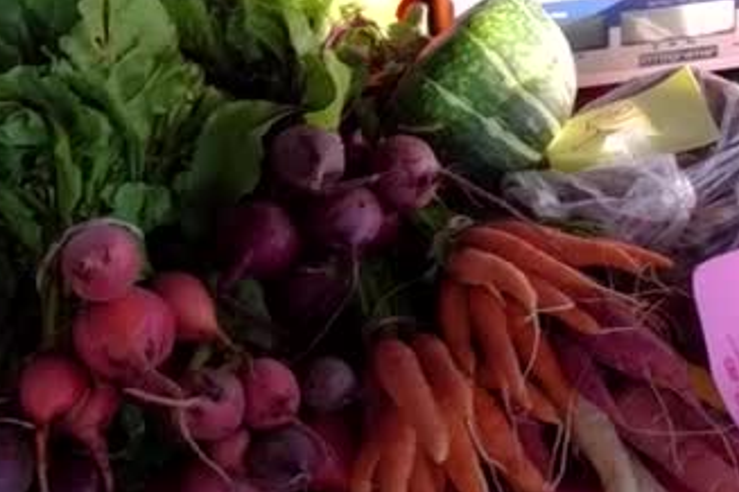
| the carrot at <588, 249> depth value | 1.063m |
